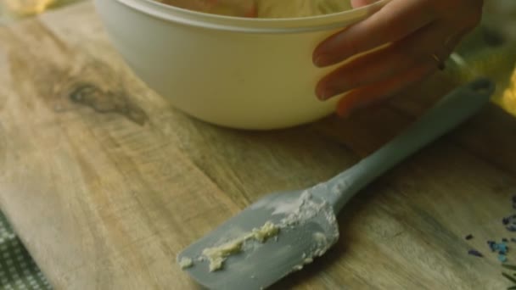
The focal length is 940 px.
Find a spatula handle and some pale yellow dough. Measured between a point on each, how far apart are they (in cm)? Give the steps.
Spatula handle: at (410, 139), depth ≈ 65.0 cm
Pale yellow dough: at (238, 244), depth ≈ 57.0 cm
Offset in the image plane ≈ 13.4 cm
Depth offset = 65.0 - 57.0 = 8.0 cm
Total distance = sqrt(offset in the image plane^2 + depth offset^2) = sqrt(13.4^2 + 8.0^2) = 15.6 cm
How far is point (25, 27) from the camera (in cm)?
79.4
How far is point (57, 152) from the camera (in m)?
0.658
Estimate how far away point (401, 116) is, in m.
0.698
